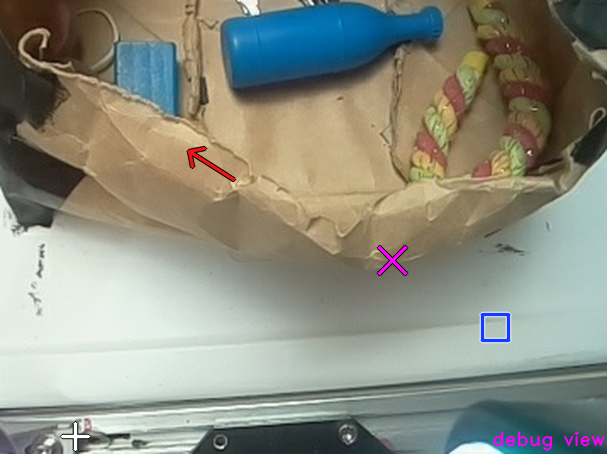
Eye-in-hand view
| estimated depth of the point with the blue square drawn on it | 28.6cm. |
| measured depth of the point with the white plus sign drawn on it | 25.2cm. |
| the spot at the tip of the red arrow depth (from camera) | 15.7cm. |
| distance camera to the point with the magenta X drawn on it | 17.7cm. |
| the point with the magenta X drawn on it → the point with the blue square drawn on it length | 13.4cm. |
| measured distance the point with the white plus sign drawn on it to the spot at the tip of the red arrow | 17.3cm. |
